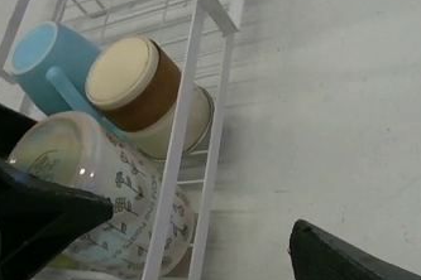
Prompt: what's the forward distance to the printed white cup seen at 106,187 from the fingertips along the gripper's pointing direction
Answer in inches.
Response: 3.7 inches

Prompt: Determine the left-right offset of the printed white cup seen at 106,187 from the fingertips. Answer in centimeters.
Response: 2.3 centimeters left

